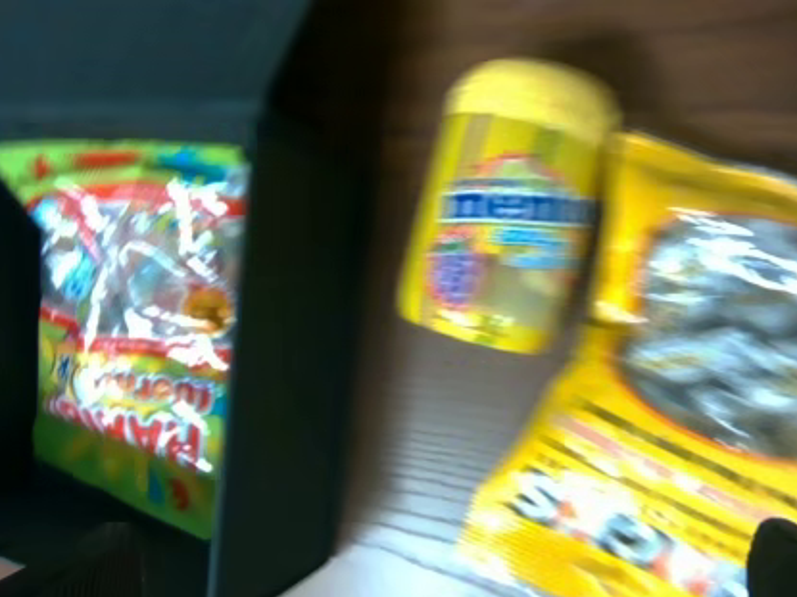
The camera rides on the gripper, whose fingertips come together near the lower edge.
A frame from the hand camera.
<question>Is the yellow snack bag at x=772, y=281 on the gripper's right or left side?</question>
<answer>Right</answer>
<question>which way to nudge the arm for the packet at x=137, y=202, left or right</question>
<answer>Left</answer>
<question>Please estimate how far the packet at x=137, y=202 lies ahead of the gripper tips along its pointing axis.</question>
<answer>~20.3 cm</answer>
<question>How far above or below the gripper's pointing line is the yellow snack bag at x=772, y=281 in the wrist camera image?</question>
<answer>Up by 0.8 cm</answer>
